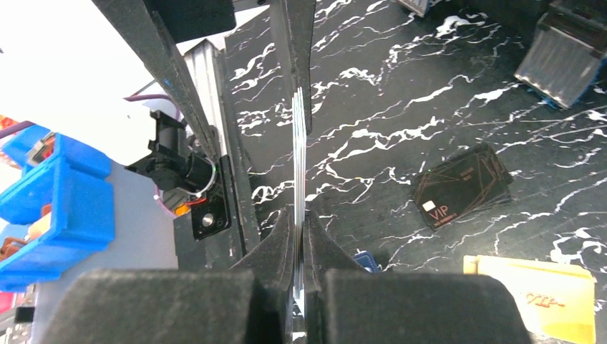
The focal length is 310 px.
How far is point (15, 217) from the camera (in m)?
0.62
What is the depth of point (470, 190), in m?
0.34
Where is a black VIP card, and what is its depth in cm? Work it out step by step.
Location: (462, 186)
Edge pixels: (420, 209), (505, 167)
Size in the image = √((505 - 420)² + (209 - 167)²) = 95 px
True size ≈ 10.0 cm
Distance from the camera = focal length × true size / size in the image = 310 × 10.0 / 95 = 32.6 cm
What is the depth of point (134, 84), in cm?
70.4
